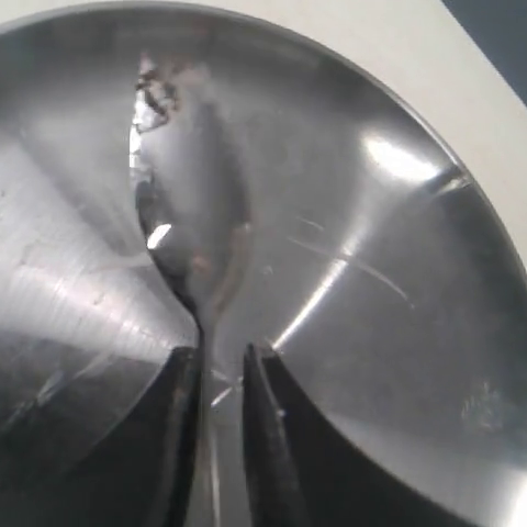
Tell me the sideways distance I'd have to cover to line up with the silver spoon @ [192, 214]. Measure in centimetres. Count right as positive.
-1.0
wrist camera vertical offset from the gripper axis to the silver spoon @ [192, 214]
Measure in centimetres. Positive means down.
-1.8
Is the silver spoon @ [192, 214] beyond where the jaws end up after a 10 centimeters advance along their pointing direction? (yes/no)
No
